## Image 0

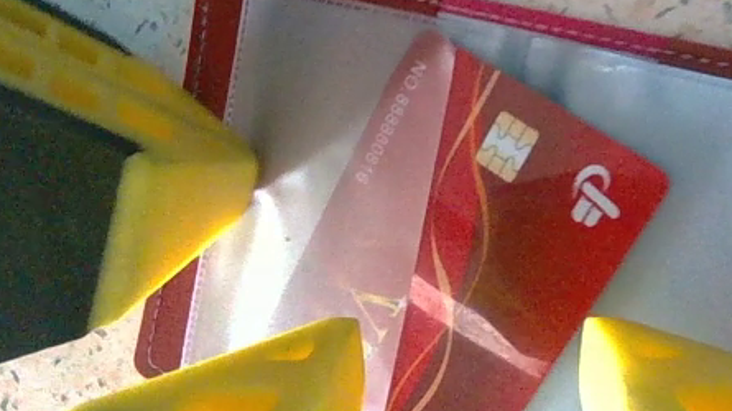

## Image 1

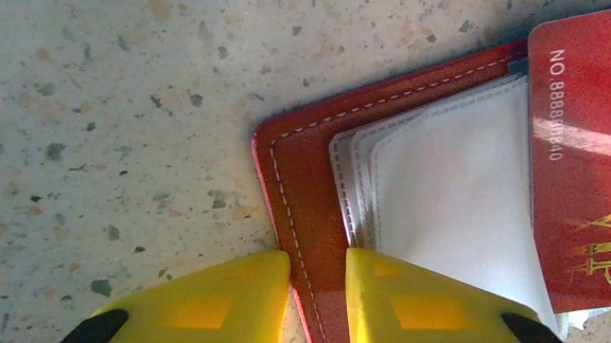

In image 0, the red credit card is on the right.
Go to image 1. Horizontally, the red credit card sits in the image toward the right.
